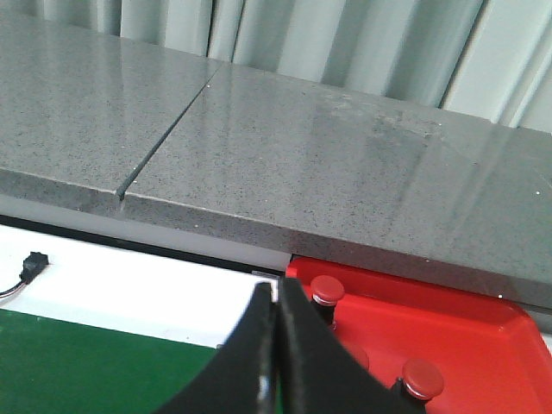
Along the tool's up/down axis, how far is the red button at (424, 383) from the gripper's pointing line?
(A) 22.4 centimeters down
(B) 22.4 centimeters up

A

Could you tell me how far to the left or right the red button at (424, 383) is from the fingers?
(A) 13.3 centimeters to the left
(B) 13.3 centimeters to the right

B

fingertips to the red button at (424, 383), forward component along the approach axis only?
(A) 20.8 centimeters
(B) 9.1 centimeters
(C) 31.6 centimeters
(D) 13.7 centimeters

A

